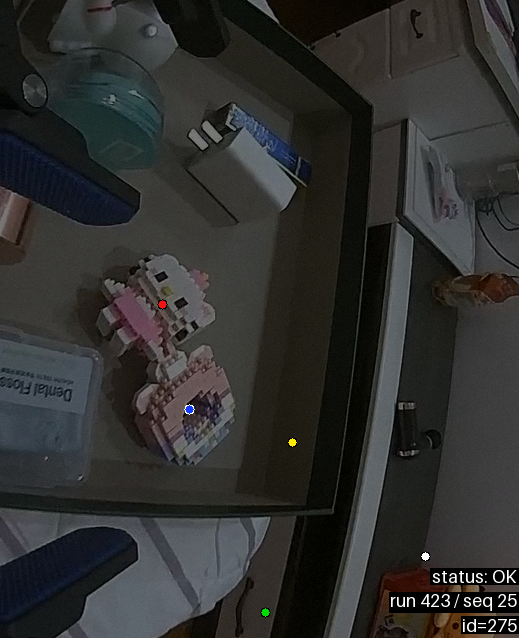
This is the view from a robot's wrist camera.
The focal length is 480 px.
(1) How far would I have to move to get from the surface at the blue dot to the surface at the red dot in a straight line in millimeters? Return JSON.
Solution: {"answer_mm": 53}
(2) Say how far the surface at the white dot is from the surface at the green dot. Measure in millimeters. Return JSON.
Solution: {"answer_mm": 460}
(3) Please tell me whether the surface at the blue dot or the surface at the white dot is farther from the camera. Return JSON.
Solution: {"answer": "surface at the white dot"}
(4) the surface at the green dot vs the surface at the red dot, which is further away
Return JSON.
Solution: {"answer": "surface at the green dot"}
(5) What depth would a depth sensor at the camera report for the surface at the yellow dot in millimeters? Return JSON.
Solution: {"answer_mm": 276}
